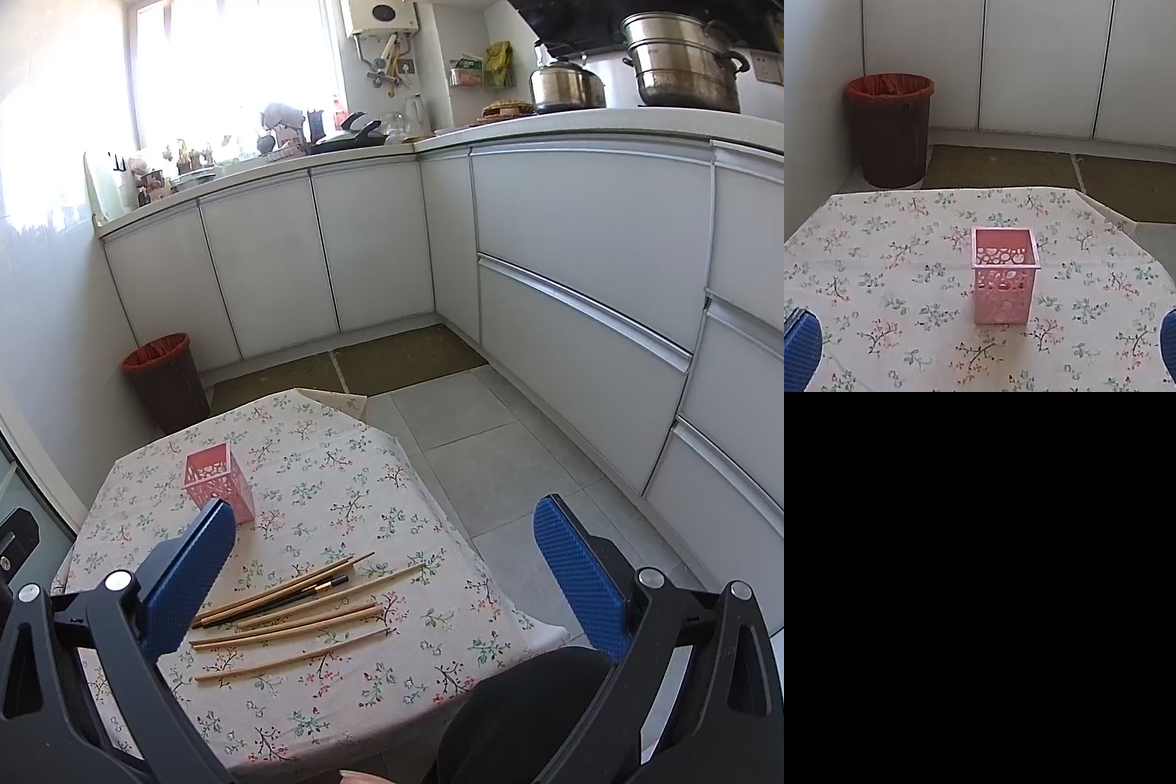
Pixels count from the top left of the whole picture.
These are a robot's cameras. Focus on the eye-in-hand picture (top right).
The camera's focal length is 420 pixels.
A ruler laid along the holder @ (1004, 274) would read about 124 mm.
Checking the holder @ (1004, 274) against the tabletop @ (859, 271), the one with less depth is the holder.
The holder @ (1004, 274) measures 70 mm across.
